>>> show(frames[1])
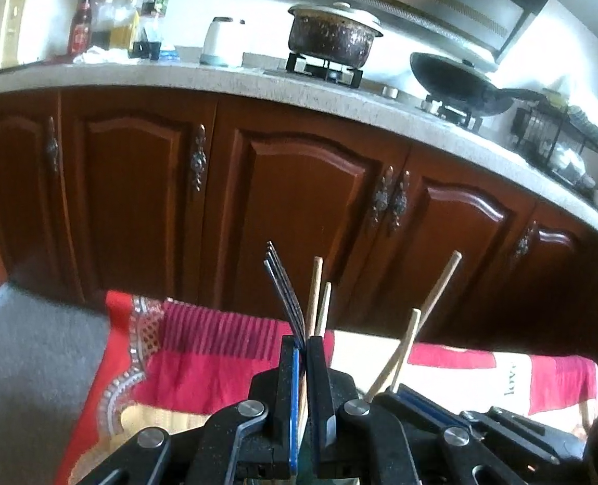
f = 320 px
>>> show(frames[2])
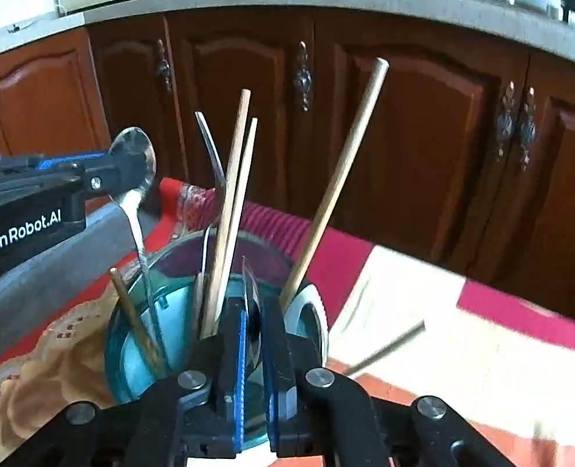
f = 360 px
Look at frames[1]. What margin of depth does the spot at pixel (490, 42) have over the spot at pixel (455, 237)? 12.2 cm
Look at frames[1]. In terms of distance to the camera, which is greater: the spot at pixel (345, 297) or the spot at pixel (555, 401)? The spot at pixel (345, 297)
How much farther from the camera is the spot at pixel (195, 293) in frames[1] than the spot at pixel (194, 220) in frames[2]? 42.3 cm
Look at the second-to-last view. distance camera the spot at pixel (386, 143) 62.0 cm
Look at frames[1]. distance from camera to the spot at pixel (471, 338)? 92.4 cm
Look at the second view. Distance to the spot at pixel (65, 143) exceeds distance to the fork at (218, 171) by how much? 79.5 cm
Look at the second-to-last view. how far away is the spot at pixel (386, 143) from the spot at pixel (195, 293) 61.4 cm
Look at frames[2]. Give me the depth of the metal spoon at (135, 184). 16.4 cm
